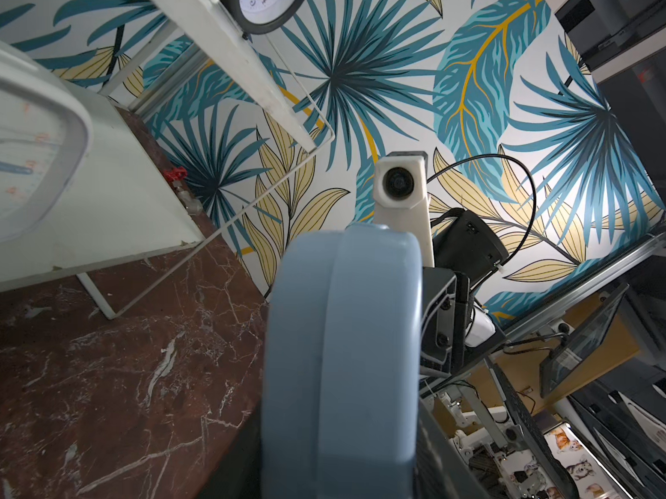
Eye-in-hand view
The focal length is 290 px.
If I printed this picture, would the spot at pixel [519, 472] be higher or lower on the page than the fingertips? Lower
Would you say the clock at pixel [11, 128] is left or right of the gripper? Left
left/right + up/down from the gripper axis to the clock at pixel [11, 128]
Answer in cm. 15.3 cm to the left and 7.3 cm up
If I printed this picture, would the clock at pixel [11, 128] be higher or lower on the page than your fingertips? Higher
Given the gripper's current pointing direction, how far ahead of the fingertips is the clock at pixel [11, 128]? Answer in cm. 8.1 cm
